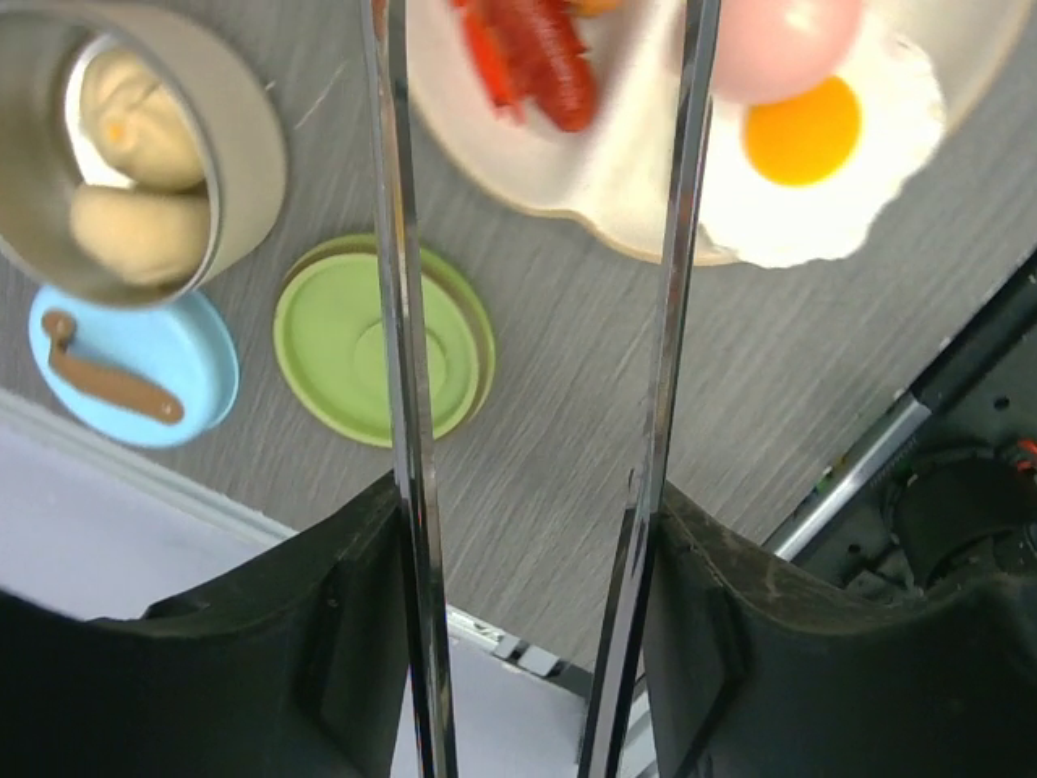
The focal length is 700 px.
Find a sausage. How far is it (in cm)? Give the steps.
Position in the image: (559, 72)
Edges: (512, 73), (579, 40)
Apparent size = √((579 - 512)² + (73 - 40)²) = 75 px
Physical size ≈ 2.6 cm
Depth = focal length · physical size / apparent size = 700 · 2.6 / 75 = 24.3 cm
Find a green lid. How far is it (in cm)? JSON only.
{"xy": [329, 333], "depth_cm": 34.7}
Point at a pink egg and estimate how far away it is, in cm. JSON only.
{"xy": [783, 36], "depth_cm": 20.6}
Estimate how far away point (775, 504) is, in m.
0.364
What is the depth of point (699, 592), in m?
0.082
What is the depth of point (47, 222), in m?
0.307
